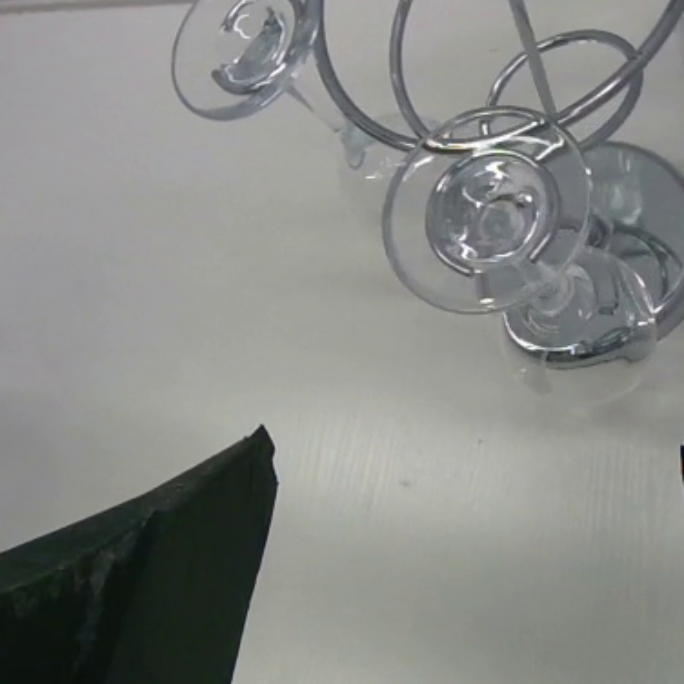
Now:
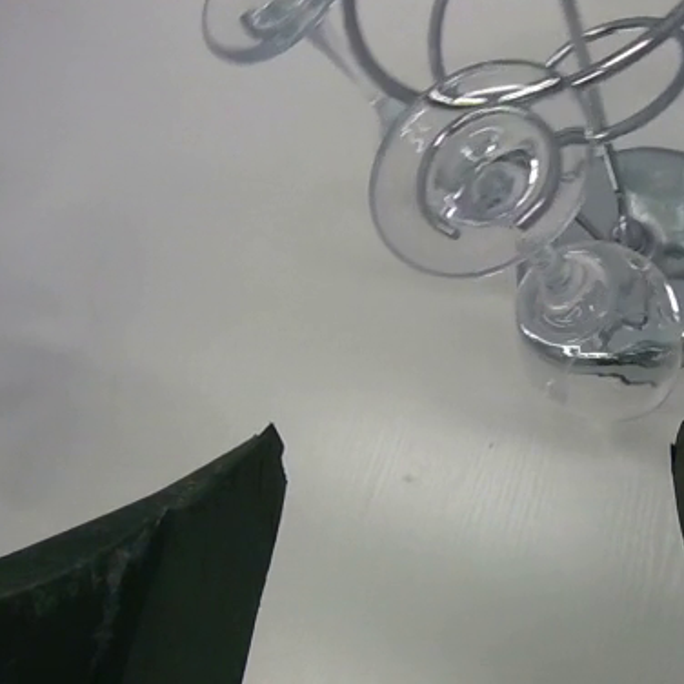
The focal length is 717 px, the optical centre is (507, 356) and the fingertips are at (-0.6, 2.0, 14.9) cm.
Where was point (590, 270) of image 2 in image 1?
[576, 279]
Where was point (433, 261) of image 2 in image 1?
[449, 297]
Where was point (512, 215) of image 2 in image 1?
[522, 251]
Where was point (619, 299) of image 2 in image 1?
[596, 295]
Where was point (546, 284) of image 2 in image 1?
[538, 296]
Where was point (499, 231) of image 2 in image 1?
[511, 267]
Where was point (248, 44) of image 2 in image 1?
[225, 103]
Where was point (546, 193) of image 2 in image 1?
[551, 229]
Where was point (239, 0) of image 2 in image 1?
[206, 56]
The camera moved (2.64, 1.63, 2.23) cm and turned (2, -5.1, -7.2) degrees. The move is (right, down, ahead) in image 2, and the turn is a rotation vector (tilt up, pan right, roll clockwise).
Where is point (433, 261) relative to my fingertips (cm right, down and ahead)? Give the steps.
Match in image 1: (449, 297)
Lens distortion: small
Corrected for the turn = (449, 297) rotated by (-2, 5.1, 7.2) degrees = (519, 319)
Disparity in x = 519 - 433 = 86 px
Pixels from centre = 519 - 507 = 12 px
Depth = (focal length × move right - pixels from centre × move ahead) / disparity = (717 × 2.64 - 12 × 2.23) / 86 = (1892.88 - 26.76) / 86 = 1866.12 / 86 = 21.7 cm
Right of the camera = (x - centre x) × depth / focal length = (433 - 507) × 21.7 / 717 = -2.2 cm
Down from the camera = (y - centre y) × depth / focal length = (261 - 356) × 21.7 / 717 = -2.9 cm
Offset = (right, down, depth) - fingertips = (-2.2, -2.9, 21.7) - (-0.6, 2.0, 14.9) = (-1.6, -4.9, 6.8) cm
Between the fingers? no
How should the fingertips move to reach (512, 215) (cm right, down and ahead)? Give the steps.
Match in image 1: (522, 251)
Lens distortion: small
Corrected for the turn = (522, 251) rotated by (-2, 5.1, 7.2) degrees = (597, 283)
Disparity in x = 597 - 512 = 85 px
Pixels from centre = 597 - 507 = 90 px
Depth = (focal length × move right - pixels from centre × move ahead) / disparity = (717 × 2.64 - 90 × 2.23) / 85 = (1892.88 - 200.7) / 85 = 1692.18 / 85 = 19.9 cm
Right of the camera = (x - centre x) × depth / focal length = (512 - 507) × 19.9 / 717 = 0.1 cm
Down from the camera = (y - centre y) × depth / focal length = (215 - 356) × 19.9 / 717 = -3.9 cm
Offset = (right, down, depth) - fingertips = (0.1, -3.9, 19.9) - (-0.6, 2.0, 14.9) = (0.7, -5.9, 5.0) cm
Between the fingers? no
